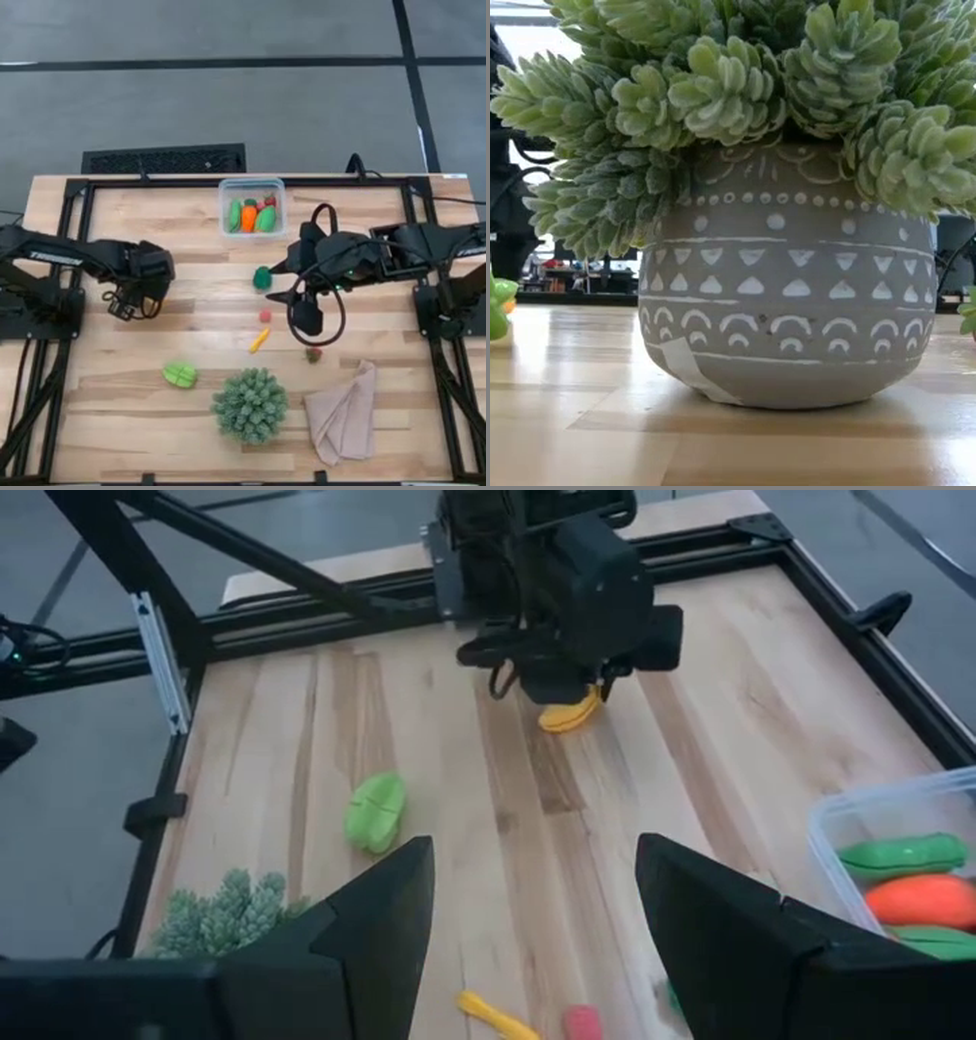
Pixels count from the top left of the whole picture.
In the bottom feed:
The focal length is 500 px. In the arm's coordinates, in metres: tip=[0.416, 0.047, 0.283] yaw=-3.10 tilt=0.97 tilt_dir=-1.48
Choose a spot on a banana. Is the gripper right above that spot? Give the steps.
Banana: pixel (572, 717)
Spot straight below the gripper: (537, 1033)
Error right in the picture ≈ 0.049 m
Error up in the picture ≈ 0.279 m
Picture right, in the arm's axes = (cos(yaw), sin(yaw)) = (cos(-3.10), sin(-3.10)) = (-0.999, -0.042)
Picture up, in the arm's axes = (-sin(yaw), cos(yaw)) = (0.042, -0.999)
Move = error right × picture right + error up × picture up = 0.049 × (-0.999, -0.042) + 0.279 × (0.042, -0.999) = (-0.037, -0.281) m
Target = tip + move = (0.416, 0.047) + (-0.037, -0.281) = (0.379, -0.234) m
Distance to move = √((-0.037)² + (-0.281)²) = 0.283 m
Lined up (within 0.02 m)? 0.283 ≥ 0.02, so no
